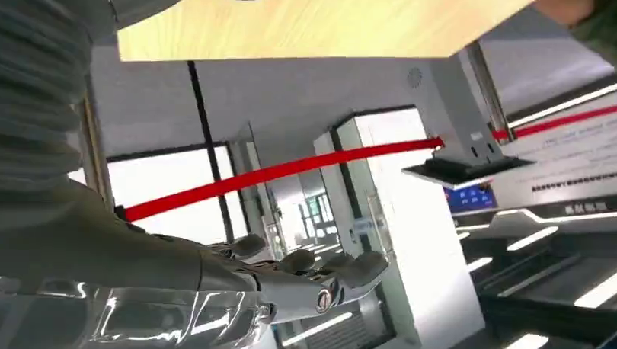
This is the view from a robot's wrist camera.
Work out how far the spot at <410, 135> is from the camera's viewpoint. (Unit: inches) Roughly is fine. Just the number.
158
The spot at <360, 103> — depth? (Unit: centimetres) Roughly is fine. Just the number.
347
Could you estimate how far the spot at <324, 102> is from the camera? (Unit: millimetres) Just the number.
3131
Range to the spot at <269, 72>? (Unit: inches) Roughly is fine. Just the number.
89
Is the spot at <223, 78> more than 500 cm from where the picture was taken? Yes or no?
No.
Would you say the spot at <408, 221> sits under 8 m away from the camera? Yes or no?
Yes.
